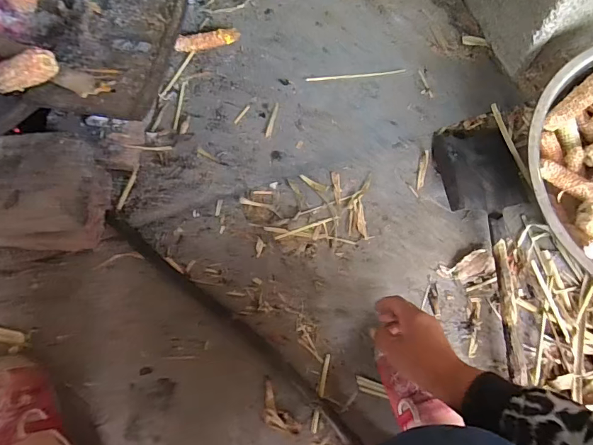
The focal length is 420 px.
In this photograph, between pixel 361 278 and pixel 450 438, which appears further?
pixel 361 278

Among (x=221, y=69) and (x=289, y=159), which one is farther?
(x=221, y=69)

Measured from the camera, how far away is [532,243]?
0.583m

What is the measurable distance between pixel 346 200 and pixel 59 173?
357 mm

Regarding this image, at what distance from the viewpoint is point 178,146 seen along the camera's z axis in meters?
0.664

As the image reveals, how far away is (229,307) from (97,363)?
6.83 inches

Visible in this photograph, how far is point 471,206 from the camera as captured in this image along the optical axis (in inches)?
22.14

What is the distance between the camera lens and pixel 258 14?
72.2 centimetres

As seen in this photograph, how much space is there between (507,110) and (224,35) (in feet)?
1.580

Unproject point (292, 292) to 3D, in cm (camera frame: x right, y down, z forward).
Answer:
(-0.1, 9.5, 60.4)

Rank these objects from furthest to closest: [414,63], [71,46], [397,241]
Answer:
[414,63], [397,241], [71,46]

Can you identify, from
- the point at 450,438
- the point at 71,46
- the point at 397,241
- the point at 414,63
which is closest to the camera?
the point at 450,438

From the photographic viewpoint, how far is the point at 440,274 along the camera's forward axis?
587 mm

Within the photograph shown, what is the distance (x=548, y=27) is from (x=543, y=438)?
20.25 inches

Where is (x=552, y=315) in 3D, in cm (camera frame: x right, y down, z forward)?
(36.4, 13.3, 55.2)

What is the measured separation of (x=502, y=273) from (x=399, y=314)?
7.04 inches

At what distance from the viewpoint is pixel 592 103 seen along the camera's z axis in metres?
0.528

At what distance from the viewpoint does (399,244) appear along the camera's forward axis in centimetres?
60.1

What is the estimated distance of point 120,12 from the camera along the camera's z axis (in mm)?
533

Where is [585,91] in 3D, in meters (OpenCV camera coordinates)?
(0.398, -0.180, 0.508)

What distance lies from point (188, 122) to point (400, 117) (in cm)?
33.1

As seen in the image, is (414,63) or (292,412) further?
(414,63)

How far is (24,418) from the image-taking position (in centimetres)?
54.6
